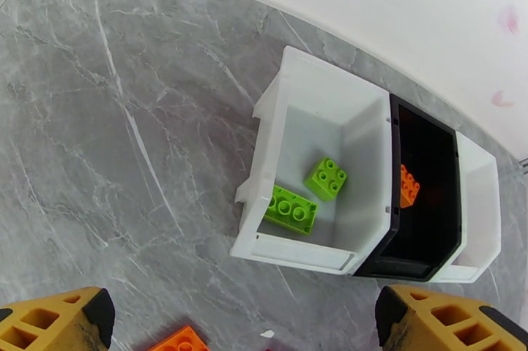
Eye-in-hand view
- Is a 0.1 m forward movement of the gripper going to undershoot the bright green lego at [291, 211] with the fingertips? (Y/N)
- Y
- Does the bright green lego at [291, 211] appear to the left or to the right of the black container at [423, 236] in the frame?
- left
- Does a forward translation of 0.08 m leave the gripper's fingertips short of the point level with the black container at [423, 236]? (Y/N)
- Y
